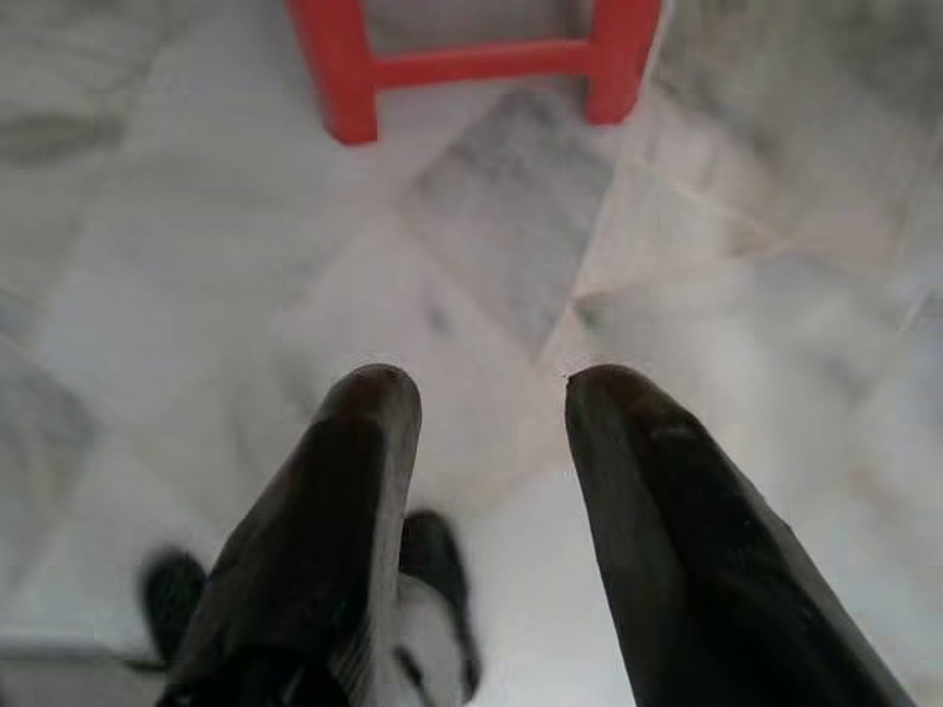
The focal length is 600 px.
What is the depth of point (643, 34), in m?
0.522
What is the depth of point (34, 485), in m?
0.646
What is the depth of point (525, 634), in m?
0.620
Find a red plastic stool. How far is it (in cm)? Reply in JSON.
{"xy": [610, 58], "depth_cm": 54.7}
